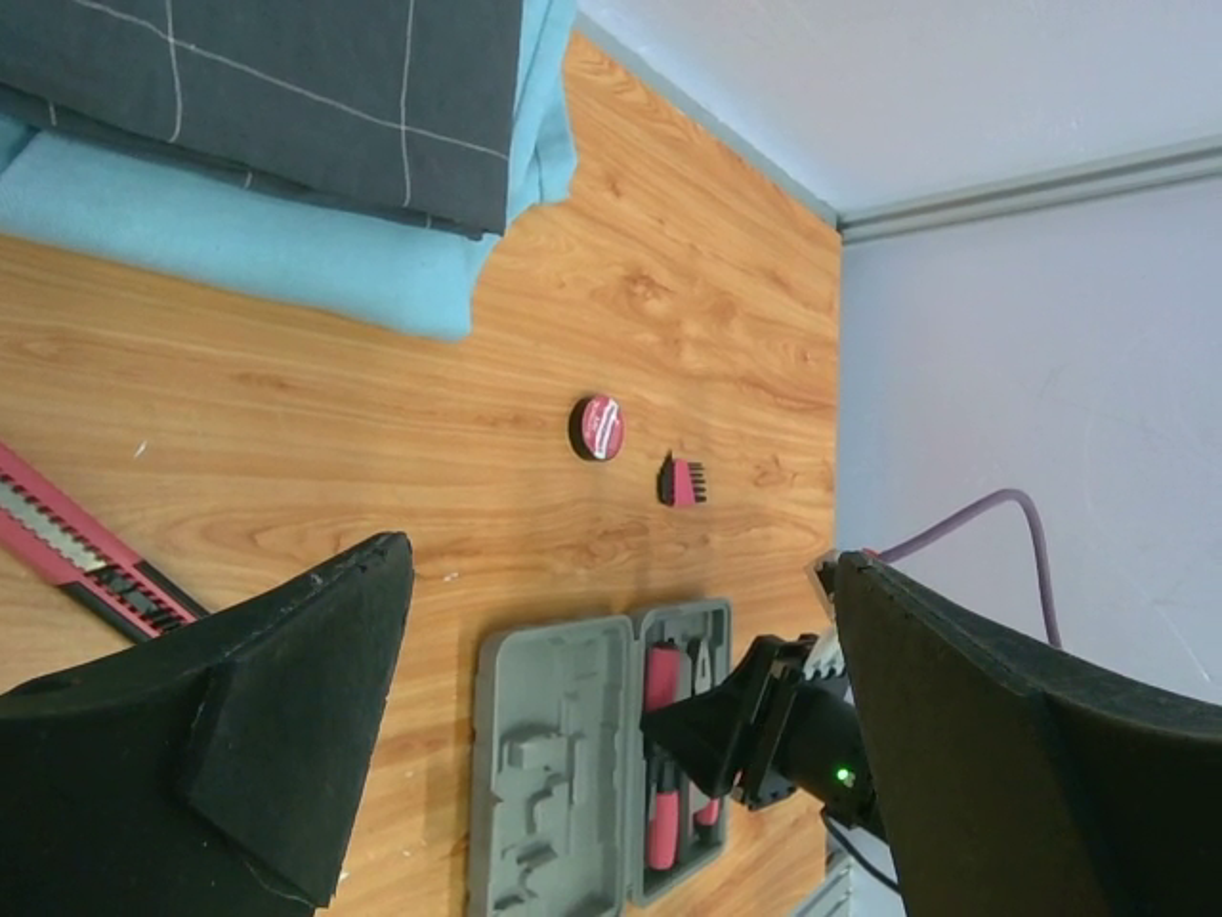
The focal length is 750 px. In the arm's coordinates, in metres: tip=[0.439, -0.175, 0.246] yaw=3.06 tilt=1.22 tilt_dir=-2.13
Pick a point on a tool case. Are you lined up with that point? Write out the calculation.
Tool case: at (562, 797)
Going straight down, the gripper lands at: (163, 542)
Offset right in the picture ≈ 0.229 m
Offset up in the picture ≈ -0.147 m
Picture right, in the arm's axes = (cos(yaw), sin(yaw)) = (cos(3.06), sin(3.06)) = (-0.997, 0.082)
Picture up, in the arm's axes = (-sin(yaw), cos(yaw)) = (-0.082, -0.997)
Move = offset right × picture right + offset up × picture up = 0.229 × (-0.997, 0.082) + (-0.147) × (-0.082, -0.997) = (-0.216, 0.165) m
New position = tip + move = (0.439, -0.175) + (-0.216, 0.165) = (0.223, -0.010) m
Distance to move = √((-0.216)² + 0.165²) = 0.272 m
Lined up (within 0.02 m)? 0.272 ≥ 0.02, so no
